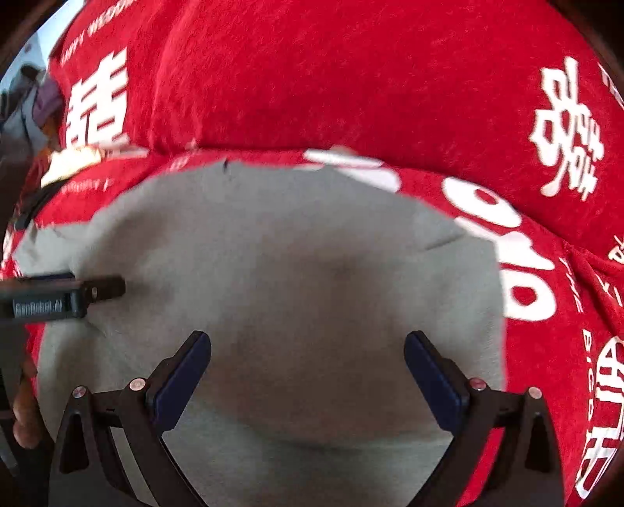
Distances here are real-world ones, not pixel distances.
**Question:** What is the Euclidean distance between the point at (163, 265) and the point at (171, 382)?
**Answer:** ~0.150 m

**Question:** Which is the more distant of the point at (150, 387) and the point at (270, 115)?
**Answer:** the point at (270, 115)

**Question:** How far away from the viewer does the point at (410, 142) sit?
**Answer:** ~0.230 m

**Question:** Give me the range from the camera to the point at (163, 265).
**Answer:** ~0.190 m

**Question:** Which one is closer up, the point at (171, 382) or the point at (391, 282)?
**Answer:** the point at (171, 382)

**Question:** 0.07 m: is the point at (327, 314) farther than that from the camera? (Y/N)
**Answer:** Y

**Question:** I want to know how far the point at (150, 387) is from the point at (270, 115).
**Answer:** ~0.296 m

